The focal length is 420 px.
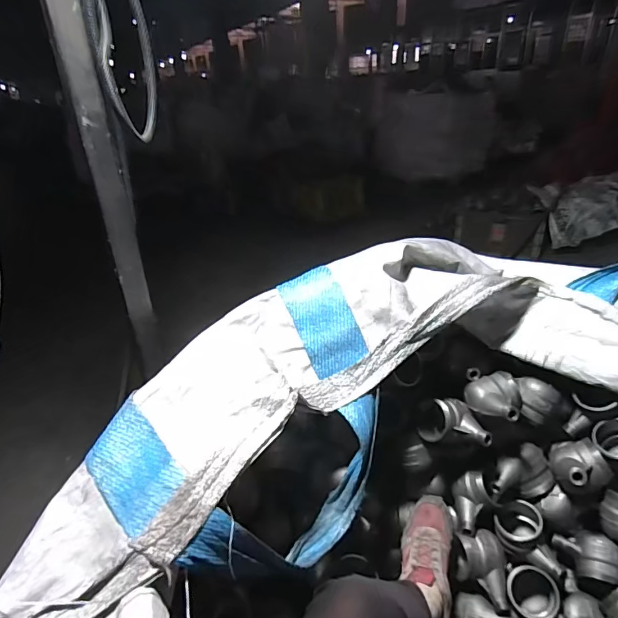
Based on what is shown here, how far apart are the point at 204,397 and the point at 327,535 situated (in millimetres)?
293

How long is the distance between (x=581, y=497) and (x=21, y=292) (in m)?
1.773

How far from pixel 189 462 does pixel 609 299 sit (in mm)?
768

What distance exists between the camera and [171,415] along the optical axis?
59.6cm

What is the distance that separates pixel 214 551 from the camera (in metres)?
0.515

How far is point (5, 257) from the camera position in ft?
4.710

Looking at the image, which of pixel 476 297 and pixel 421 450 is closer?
pixel 476 297

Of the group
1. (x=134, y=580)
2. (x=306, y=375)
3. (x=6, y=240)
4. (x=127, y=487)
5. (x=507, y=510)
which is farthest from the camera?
(x=6, y=240)

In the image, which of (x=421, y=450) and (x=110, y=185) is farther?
(x=421, y=450)

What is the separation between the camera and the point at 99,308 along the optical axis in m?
1.767

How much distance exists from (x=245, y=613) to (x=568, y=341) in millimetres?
700

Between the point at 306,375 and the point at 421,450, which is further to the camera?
the point at 421,450

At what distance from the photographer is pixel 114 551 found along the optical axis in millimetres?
509

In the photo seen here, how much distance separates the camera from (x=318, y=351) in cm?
69.8

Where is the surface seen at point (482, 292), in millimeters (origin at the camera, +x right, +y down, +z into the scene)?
(299, -28, 728)

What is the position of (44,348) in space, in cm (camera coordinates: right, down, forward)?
(-103.5, 15.5, 165.4)

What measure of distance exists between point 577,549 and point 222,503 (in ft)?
2.104

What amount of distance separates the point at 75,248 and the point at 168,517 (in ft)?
4.602

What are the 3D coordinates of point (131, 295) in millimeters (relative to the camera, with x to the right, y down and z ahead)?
(-326, -25, 777)

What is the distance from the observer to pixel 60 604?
483mm

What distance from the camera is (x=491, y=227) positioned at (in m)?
2.596

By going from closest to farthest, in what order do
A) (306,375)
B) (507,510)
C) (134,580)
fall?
(134,580), (306,375), (507,510)

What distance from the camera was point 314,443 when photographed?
0.774 m
